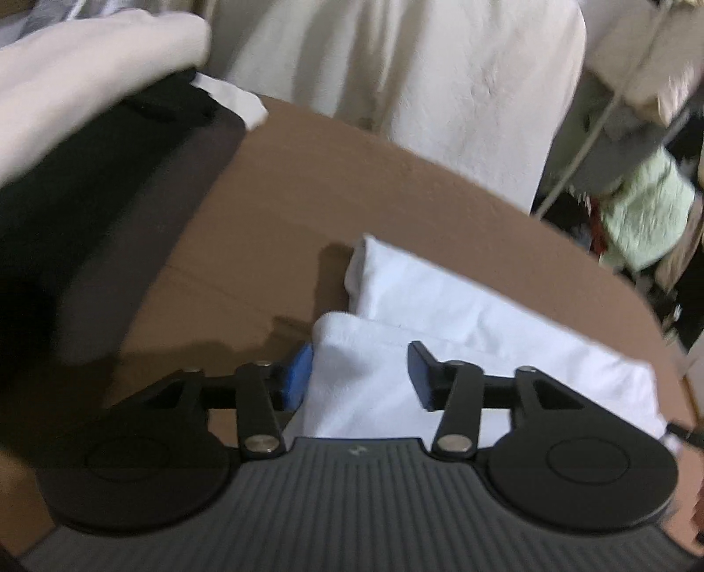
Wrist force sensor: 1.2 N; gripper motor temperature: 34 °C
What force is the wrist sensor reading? 1.2 N
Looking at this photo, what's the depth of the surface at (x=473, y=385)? It's 0.090m away.
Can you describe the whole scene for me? A black two-fingered gripper reaches over a plain brown surface where pale fabric is lying. More light-coloured fabric hangs or sits in the background, and a dark object with something pale on top stands on the left. On the right, past the edge of the surface, there is a blurry jumble of other things.
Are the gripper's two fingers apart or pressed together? They are apart.
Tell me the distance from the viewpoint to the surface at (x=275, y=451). Close to 0.061m.
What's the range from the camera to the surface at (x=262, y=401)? I'd estimate 0.082m.
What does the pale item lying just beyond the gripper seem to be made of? It seems to be made of soft fabric.
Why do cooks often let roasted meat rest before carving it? Resting helps the meat hold on to its juices when it is cut.
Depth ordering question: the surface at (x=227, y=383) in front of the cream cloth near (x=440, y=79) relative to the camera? Yes
